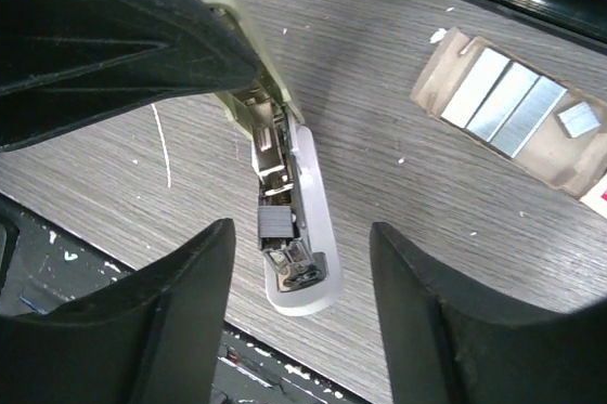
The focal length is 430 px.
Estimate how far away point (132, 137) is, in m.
0.274
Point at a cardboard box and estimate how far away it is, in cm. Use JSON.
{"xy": [606, 167], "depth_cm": 17.2}
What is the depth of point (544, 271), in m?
0.195
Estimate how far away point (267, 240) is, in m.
0.154
